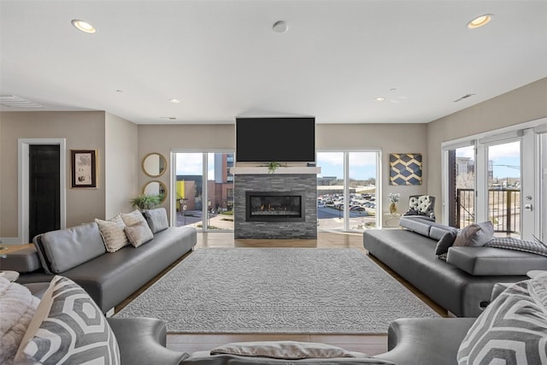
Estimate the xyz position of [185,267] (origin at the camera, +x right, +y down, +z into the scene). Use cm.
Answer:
(-122, 118, 348)

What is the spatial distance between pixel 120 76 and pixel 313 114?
11.2 ft

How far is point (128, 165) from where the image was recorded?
5.84 m

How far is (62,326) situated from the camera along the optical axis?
760 millimetres

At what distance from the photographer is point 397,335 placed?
1338 millimetres

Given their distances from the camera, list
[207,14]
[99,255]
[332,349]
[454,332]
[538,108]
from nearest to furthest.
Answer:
1. [332,349]
2. [454,332]
3. [207,14]
4. [99,255]
5. [538,108]

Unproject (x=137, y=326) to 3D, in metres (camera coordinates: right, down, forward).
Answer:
(-0.74, 0.78, 1.36)

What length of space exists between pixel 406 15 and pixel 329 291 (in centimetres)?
270

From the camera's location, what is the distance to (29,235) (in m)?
5.16

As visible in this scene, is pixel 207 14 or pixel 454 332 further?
pixel 207 14

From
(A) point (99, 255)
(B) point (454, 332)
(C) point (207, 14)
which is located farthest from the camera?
(A) point (99, 255)

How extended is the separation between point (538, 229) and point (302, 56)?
406 centimetres

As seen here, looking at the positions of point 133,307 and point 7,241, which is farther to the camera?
point 7,241

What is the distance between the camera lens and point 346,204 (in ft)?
20.3

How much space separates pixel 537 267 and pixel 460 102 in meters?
3.32

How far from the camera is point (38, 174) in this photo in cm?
524

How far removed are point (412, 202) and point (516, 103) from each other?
254cm

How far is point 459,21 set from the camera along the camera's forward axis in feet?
7.06

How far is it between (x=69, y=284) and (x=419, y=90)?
177 inches

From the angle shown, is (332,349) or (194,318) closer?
(332,349)

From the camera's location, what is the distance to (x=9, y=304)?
0.88 metres

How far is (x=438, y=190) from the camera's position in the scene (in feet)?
18.7

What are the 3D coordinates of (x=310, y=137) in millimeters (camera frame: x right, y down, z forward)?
(807, -984, 5480)
